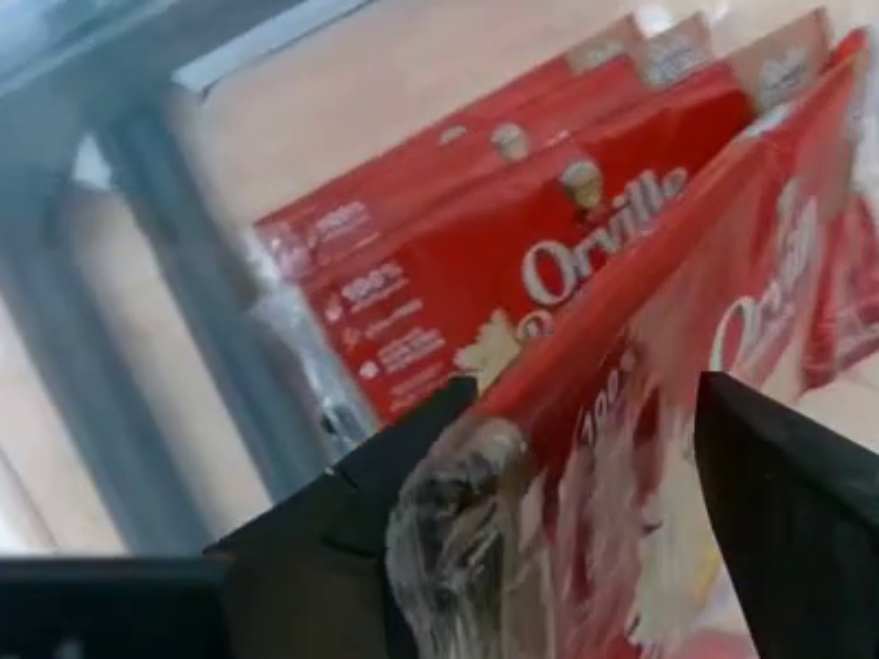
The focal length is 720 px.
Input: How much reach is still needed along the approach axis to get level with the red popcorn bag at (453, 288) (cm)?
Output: 7.6
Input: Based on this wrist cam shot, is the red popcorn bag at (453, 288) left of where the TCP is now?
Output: yes
